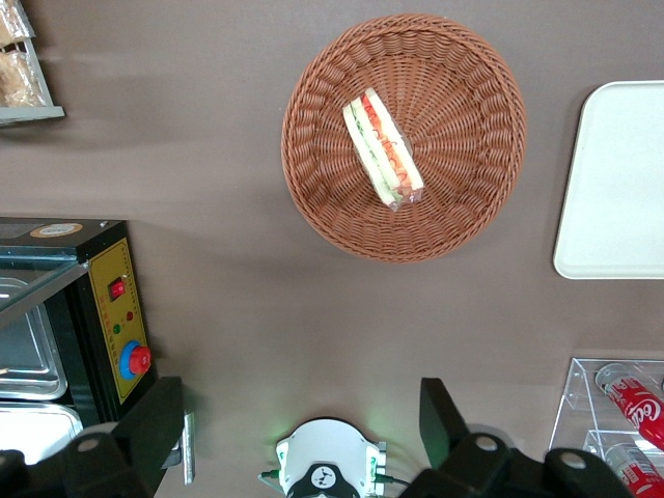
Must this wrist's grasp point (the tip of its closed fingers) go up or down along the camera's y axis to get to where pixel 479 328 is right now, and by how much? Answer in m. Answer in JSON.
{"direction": "down", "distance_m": 0.064}

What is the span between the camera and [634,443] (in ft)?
2.144

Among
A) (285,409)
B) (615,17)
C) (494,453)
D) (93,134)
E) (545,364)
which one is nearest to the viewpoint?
(494,453)

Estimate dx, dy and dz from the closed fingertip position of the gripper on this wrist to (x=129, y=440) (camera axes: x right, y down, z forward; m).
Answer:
(-0.045, 0.000, -0.052)

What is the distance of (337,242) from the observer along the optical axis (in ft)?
1.765

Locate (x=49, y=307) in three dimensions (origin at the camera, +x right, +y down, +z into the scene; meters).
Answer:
(-0.355, 0.066, 0.497)

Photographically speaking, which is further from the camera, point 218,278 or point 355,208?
point 218,278

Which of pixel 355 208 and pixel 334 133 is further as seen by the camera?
pixel 355 208

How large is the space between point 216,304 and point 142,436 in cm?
54.5

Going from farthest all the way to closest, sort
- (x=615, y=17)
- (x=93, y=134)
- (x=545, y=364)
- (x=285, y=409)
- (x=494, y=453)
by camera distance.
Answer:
(x=285, y=409) > (x=545, y=364) > (x=93, y=134) > (x=615, y=17) > (x=494, y=453)

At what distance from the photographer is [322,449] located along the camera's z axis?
654 mm

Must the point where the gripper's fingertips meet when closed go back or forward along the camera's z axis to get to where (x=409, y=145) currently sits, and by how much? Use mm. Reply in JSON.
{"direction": "forward", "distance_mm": 351}

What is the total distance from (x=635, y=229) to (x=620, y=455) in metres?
0.354

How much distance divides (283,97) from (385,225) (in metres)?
0.219

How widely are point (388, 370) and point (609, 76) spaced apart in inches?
20.33

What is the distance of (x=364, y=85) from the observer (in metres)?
0.500

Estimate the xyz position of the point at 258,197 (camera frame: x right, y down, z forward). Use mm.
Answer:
(-108, -81, 575)

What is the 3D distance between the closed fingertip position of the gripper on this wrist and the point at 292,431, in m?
0.641

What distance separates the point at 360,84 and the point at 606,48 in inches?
11.72

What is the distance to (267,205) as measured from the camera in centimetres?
57.9

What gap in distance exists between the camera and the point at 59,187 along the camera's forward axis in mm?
584

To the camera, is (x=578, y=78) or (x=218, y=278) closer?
(x=578, y=78)

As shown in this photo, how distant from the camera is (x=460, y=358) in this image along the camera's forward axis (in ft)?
2.154

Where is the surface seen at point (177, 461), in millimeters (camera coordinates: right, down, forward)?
(-278, 367, 709)

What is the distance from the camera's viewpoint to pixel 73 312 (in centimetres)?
49.9

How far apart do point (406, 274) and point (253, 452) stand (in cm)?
46.1

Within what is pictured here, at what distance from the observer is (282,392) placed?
2.306ft
